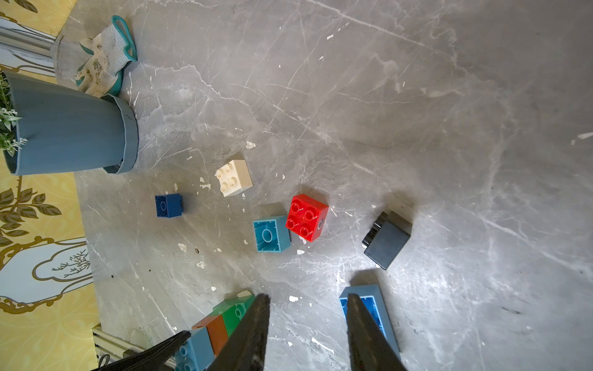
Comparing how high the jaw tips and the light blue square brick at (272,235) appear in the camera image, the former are lower.
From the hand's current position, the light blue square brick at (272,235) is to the left.
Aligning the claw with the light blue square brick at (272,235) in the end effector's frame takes 0.033 m to the left and 0.051 m down.
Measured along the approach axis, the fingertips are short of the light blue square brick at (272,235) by 0.110 m.
